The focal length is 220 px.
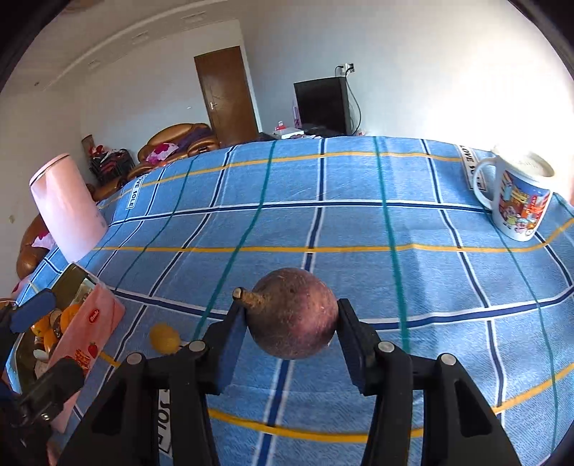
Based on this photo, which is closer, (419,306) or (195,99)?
(419,306)

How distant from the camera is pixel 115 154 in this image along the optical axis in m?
2.711

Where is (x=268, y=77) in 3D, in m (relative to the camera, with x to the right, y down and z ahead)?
(-0.316, -2.505, 2.537)

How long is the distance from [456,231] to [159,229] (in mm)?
400

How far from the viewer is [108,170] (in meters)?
2.633

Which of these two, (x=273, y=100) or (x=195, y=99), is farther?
(x=195, y=99)

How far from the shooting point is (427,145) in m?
0.251

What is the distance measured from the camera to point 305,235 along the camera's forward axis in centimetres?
22.7

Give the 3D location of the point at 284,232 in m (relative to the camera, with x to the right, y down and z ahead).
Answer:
(-0.006, -0.016, 0.237)

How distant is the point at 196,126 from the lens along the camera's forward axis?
304.2cm

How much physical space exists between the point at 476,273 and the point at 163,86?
452.9 centimetres

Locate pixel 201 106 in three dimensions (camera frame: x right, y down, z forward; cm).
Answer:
(-164.1, -260.5, 322.4)

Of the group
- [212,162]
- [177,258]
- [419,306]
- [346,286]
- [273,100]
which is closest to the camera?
[419,306]

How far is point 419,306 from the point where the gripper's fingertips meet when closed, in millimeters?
95

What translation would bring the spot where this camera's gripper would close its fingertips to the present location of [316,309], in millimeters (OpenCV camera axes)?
(11, -9, -35)

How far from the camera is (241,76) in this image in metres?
3.180

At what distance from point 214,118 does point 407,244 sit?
4374 mm

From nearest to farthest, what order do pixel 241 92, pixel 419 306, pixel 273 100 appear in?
pixel 419 306 → pixel 273 100 → pixel 241 92

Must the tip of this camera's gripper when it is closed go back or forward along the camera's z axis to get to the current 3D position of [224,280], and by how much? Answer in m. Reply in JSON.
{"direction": "forward", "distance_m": 0.069}

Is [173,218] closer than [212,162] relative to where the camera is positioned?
Yes

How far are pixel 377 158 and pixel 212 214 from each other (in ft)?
0.788

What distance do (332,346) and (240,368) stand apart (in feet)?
0.210

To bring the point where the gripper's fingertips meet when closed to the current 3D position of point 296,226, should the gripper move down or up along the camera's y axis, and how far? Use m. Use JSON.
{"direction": "up", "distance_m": 0.059}

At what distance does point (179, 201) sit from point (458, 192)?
16.54 inches

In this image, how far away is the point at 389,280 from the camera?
0.539 feet

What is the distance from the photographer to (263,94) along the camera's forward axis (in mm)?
3022

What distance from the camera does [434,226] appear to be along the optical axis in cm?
20.4
